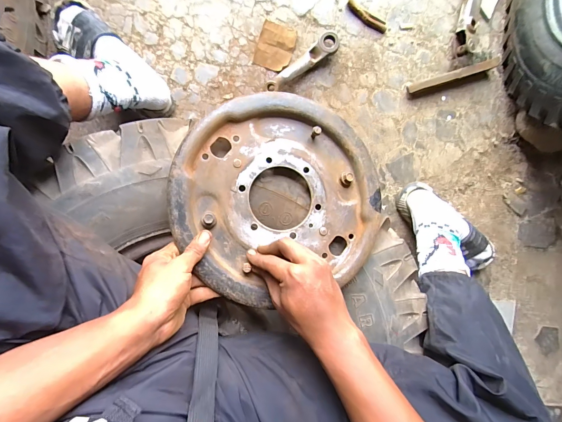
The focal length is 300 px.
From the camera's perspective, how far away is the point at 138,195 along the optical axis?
0.42m

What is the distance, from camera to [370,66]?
68.4 cm

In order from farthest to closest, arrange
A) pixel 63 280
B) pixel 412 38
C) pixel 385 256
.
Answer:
pixel 412 38 → pixel 385 256 → pixel 63 280

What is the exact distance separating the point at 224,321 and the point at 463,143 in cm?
66.2

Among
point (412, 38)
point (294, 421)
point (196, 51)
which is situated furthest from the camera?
point (412, 38)

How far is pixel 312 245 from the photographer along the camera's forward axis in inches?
17.16

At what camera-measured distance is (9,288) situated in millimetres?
250

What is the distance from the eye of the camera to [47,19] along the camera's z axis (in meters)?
0.58

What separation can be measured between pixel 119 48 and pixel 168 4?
16.7 cm

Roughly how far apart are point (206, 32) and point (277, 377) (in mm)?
649

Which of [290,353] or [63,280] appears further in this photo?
[290,353]

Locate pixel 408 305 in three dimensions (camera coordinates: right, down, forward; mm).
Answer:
(207, 154, 493)

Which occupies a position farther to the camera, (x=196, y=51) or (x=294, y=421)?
(x=196, y=51)

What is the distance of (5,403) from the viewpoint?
230mm

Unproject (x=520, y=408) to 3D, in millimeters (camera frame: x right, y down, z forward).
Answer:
(276, 228, 348)

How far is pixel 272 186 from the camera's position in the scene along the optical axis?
450mm

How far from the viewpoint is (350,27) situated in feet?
2.20

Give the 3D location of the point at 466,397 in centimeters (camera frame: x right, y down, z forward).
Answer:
(22.5, 22.7, 36.7)

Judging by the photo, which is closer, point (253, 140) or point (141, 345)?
point (141, 345)

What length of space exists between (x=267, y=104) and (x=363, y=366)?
35.1 centimetres

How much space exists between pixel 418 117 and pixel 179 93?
0.53m

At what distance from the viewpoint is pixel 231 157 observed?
0.42m

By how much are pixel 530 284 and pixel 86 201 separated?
38.37 inches
